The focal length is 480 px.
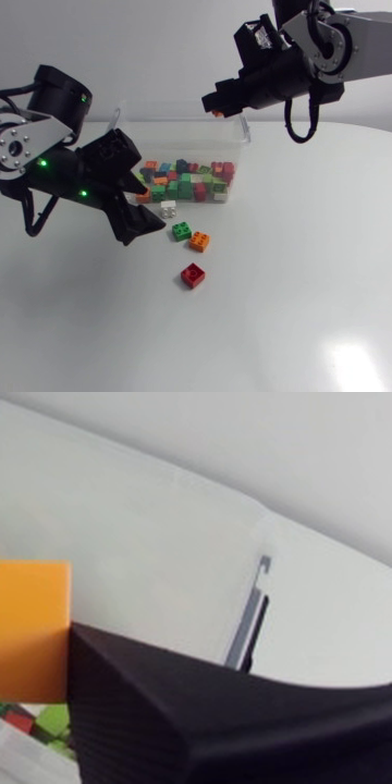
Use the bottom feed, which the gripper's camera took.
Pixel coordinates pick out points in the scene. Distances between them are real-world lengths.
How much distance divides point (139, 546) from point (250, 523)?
7.9 cm

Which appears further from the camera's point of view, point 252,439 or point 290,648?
point 252,439

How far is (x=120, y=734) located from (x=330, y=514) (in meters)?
0.538

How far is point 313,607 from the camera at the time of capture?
490 mm

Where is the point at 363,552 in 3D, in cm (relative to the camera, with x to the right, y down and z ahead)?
(21.8, -3.6, 58.7)

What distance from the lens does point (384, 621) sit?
0.507 meters

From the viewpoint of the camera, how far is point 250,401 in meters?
0.494

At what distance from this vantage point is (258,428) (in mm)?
515

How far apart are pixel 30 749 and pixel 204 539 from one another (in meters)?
0.174

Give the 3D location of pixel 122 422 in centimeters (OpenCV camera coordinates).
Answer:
(-8.5, -20.2, 55.6)

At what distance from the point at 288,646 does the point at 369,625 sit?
11.3cm

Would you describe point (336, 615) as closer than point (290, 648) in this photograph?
No

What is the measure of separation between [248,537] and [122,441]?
0.355 metres

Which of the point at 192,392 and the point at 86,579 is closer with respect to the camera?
the point at 86,579

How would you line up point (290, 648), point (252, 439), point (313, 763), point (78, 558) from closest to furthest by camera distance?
point (313, 763) → point (78, 558) → point (290, 648) → point (252, 439)

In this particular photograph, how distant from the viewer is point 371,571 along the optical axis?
0.551 m

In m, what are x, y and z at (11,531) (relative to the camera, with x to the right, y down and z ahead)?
(-0.139, -0.042, 0.340)

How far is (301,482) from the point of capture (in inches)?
21.64

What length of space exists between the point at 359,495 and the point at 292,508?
0.087m

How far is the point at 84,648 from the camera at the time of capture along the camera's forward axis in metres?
0.086

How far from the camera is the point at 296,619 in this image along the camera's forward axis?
0.474 meters

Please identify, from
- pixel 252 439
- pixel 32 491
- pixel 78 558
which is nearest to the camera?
pixel 32 491

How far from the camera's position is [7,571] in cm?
9.4
